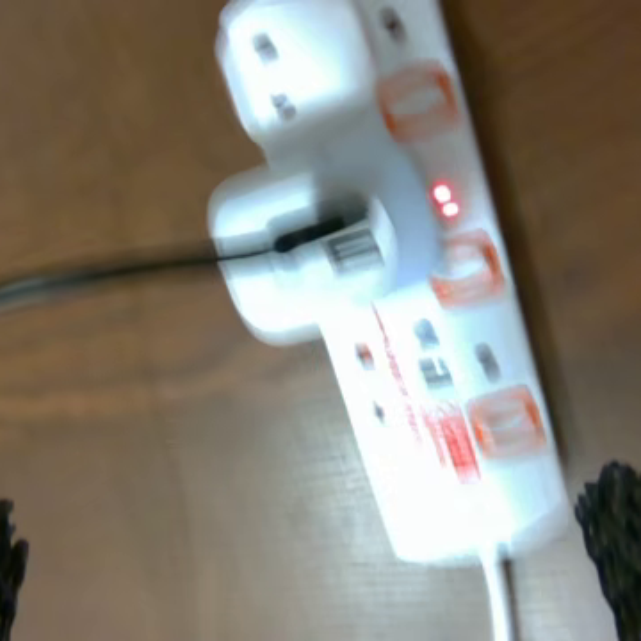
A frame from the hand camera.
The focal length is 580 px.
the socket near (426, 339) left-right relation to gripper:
right
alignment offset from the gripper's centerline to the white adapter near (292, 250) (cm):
right 0.4 and up 2.1
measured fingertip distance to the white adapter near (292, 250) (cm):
8.8
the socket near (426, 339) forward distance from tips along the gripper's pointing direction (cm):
9.9
